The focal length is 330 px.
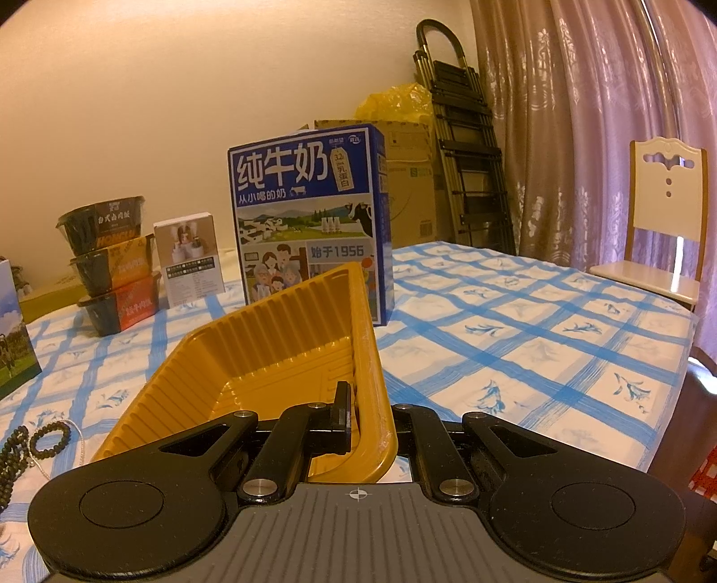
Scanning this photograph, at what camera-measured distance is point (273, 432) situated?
79mm

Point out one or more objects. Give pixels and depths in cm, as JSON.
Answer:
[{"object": "yellow tray", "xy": [287, 341], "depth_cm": 34.0}]

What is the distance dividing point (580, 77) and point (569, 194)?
602mm

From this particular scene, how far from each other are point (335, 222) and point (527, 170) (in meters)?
1.499

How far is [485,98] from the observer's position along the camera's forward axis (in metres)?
1.548

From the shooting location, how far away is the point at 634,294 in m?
0.481

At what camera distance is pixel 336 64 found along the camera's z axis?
1210mm

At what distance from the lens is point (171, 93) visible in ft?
3.068

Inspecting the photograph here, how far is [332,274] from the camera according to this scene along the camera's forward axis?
12.81 inches

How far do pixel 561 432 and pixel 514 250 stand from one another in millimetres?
1723

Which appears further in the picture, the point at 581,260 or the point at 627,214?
the point at 581,260

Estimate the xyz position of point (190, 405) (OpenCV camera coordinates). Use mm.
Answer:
(-153, 86, 270)

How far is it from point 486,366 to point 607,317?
25.9 centimetres

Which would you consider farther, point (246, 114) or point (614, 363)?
point (246, 114)

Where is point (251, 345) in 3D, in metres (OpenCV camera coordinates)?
(-0.113, 0.037, 0.342)

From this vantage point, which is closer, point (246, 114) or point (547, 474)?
point (547, 474)

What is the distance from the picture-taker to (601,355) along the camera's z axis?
1.044ft

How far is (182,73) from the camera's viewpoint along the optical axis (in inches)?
36.47
